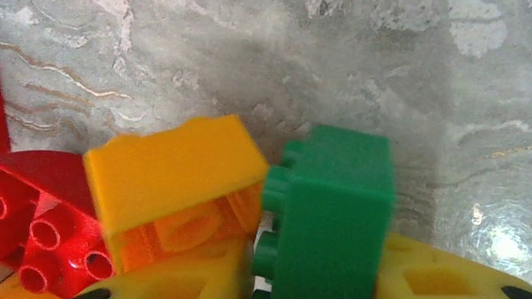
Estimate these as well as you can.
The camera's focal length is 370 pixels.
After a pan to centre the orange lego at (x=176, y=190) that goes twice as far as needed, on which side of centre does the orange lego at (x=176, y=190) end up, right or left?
right
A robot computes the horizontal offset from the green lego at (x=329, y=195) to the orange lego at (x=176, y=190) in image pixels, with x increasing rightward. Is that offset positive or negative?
negative
